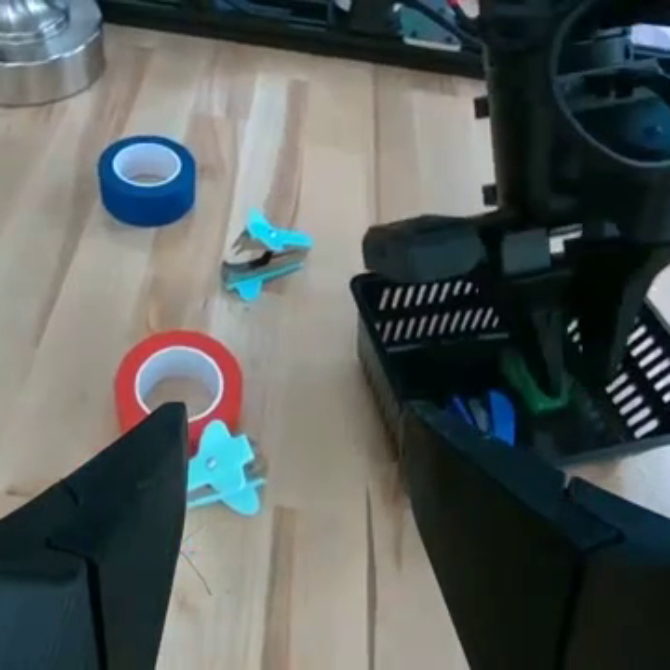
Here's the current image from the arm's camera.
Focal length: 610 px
If the lens is focused on the light-blue staple remover, should I tell the photographer to turn the focus nearer or farther to sharpen the blue tape roll?
farther
If the gripper slid straight sideways into the blue tape roll, which side of the blue tape roll, as the camera sees it, would take the hit, right or left?
right
Would the blue tape roll be in the half of this photo touching the neighbouring image if the neighbour went on the left?
yes
Suppose the light-blue staple remover and the blue tape roll traded spots. Would the light-blue staple remover then be farther from the camera than the blue tape roll?
yes
Suppose the lens faces south horizontally: is the light-blue staple remover more to the east or west of the image centre?
east
With 12 o'clock as straight ahead, which is closer to the direction of the light-blue staple remover for a viewer in front of the camera looking back at it: 3 o'clock or 9 o'clock?
3 o'clock
